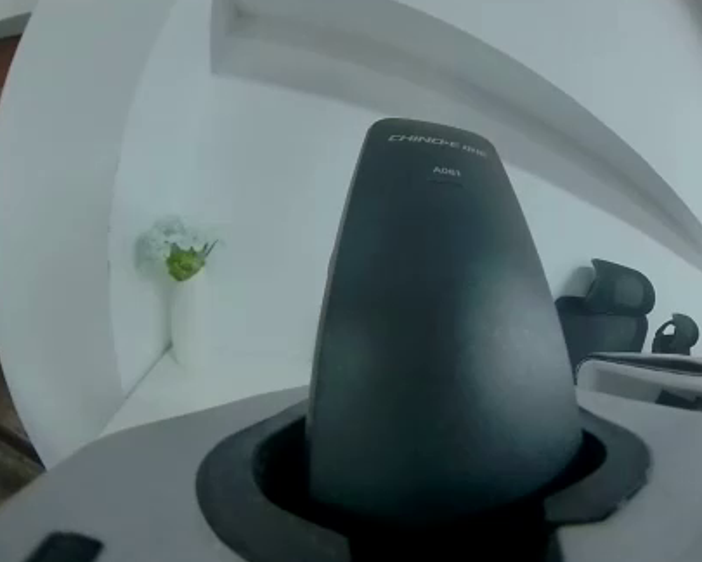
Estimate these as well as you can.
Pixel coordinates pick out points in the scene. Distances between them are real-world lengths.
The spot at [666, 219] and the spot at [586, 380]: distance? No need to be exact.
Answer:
1484 millimeters
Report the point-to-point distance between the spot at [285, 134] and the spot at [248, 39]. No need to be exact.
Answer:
234 millimeters
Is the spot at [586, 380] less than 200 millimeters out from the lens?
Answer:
yes
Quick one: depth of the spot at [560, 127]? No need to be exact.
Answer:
480 millimeters
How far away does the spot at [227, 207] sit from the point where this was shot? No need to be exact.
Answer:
517 millimeters
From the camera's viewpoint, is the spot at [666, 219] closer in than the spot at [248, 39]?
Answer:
no
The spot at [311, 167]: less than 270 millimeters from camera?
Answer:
no
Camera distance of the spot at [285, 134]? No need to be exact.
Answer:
490 millimeters
